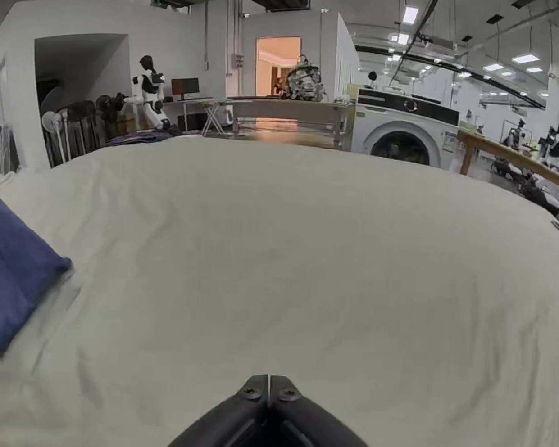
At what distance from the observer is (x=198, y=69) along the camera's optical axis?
17.932 feet

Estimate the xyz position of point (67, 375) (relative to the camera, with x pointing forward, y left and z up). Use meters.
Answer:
(0.141, 0.184, -0.122)

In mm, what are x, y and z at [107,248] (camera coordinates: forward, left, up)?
(309, 243, -27)

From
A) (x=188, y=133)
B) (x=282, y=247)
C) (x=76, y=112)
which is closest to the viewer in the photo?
(x=282, y=247)

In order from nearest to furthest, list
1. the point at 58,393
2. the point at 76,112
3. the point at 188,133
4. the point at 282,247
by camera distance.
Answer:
the point at 58,393, the point at 282,247, the point at 76,112, the point at 188,133

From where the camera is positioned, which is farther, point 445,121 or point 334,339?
point 445,121

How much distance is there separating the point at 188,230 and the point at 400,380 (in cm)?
32.2

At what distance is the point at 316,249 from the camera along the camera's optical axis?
329 millimetres

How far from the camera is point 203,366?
0.176m

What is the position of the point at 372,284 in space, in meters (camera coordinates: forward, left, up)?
(0.272, -0.106, -0.066)

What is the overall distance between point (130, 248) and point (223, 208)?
6.56 inches

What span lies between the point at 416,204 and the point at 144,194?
0.565 metres

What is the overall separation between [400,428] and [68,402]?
0.262 m

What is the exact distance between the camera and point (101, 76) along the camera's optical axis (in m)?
4.052

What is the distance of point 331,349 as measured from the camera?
19.7 cm

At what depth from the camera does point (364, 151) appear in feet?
4.657

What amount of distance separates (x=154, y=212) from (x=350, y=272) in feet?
1.079

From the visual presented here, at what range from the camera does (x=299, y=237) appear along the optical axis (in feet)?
1.152

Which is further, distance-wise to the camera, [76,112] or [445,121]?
[76,112]

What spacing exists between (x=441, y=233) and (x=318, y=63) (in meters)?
6.385

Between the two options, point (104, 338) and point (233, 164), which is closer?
point (104, 338)

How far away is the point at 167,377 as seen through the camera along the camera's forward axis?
0.162 metres

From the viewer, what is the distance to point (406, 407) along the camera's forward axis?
0.145m
